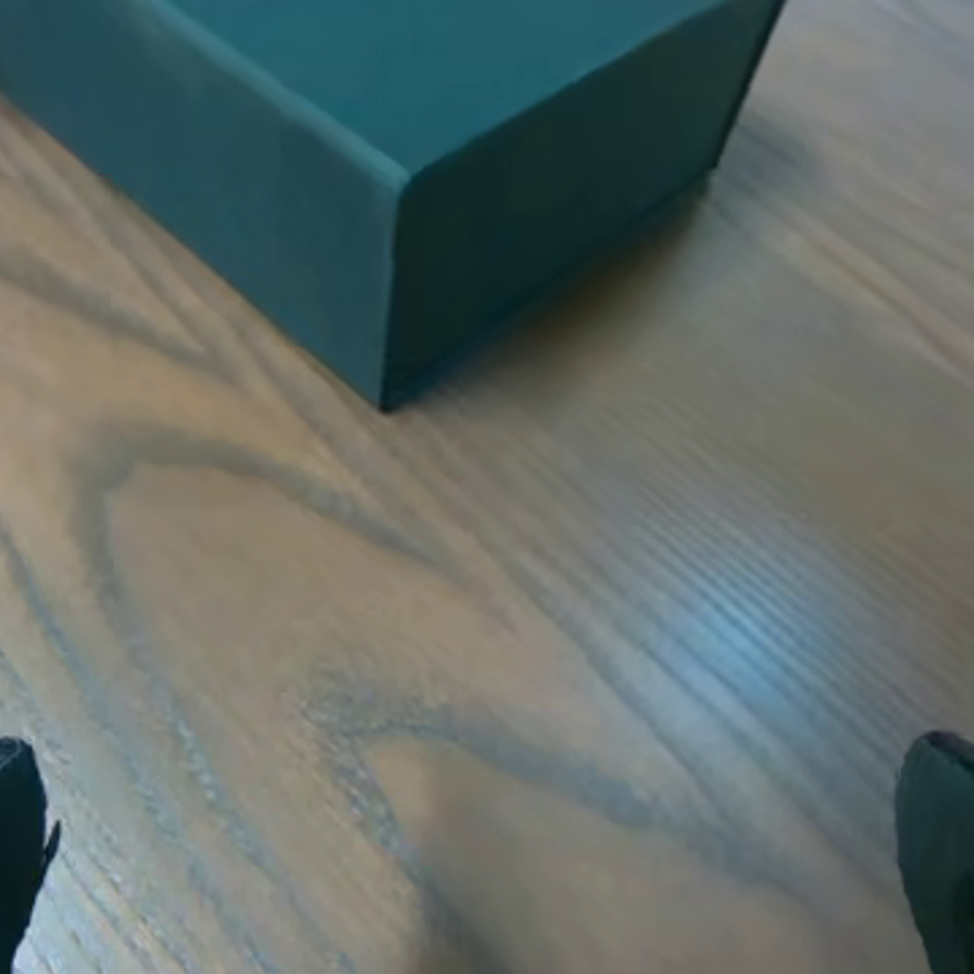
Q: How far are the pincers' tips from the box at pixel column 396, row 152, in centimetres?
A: 14 cm
